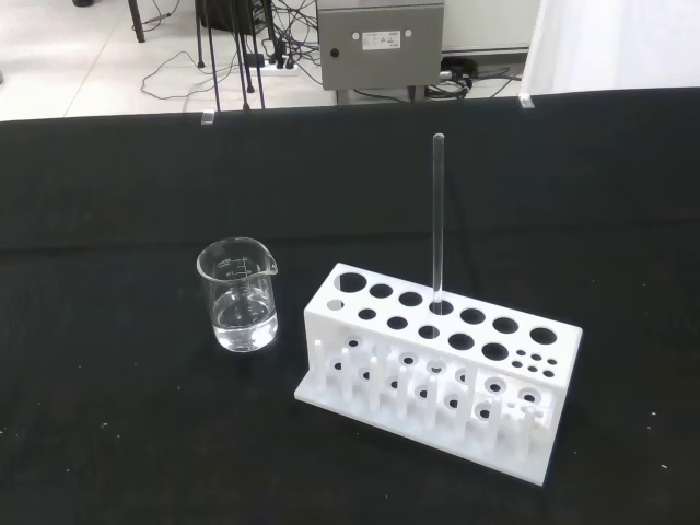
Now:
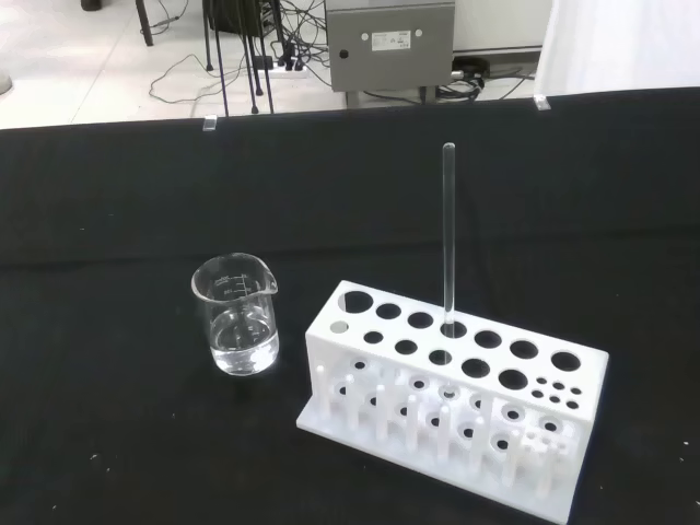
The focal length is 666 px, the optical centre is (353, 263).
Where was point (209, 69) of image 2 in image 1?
[201, 66]
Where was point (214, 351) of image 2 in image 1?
[217, 329]
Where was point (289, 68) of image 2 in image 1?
[280, 66]
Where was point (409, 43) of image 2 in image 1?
[399, 43]
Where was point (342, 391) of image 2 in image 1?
[338, 366]
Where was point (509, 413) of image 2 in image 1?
[491, 386]
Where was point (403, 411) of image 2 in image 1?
[393, 384]
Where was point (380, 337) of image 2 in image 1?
[373, 314]
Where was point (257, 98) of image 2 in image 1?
[249, 96]
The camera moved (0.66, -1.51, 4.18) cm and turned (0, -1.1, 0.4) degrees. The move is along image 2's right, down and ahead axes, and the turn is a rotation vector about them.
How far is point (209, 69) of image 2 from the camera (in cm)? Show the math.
In image 1: (201, 66)
Lens distortion: small
Without the rotation = (201, 66) rotated by (0, 1.1, -0.4) degrees = (213, 68)
Parallax in x = 213 − 209 = 4 px, too small to triangulate
Estimated depth ≈ 287.9 cm
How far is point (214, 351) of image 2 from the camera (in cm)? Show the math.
In image 1: (217, 329)
Lens distortion: small
Without the rotation = (217, 329) rotated by (0, 1.1, -0.4) degrees = (231, 330)
Parallax in y = 330 − 351 = -21 px
Pixels from centre = 330 − 263 = 67 px
Depth = (focal length × move down − pixels from centre × move ahead) ÷ parallax = (666 × (-1.51) − 67 × 4.18) ÷ (-21) = (-1005.66 − 280.06) ÷ (-21) = -1285.72 ÷ (-21) = 61.2 cm
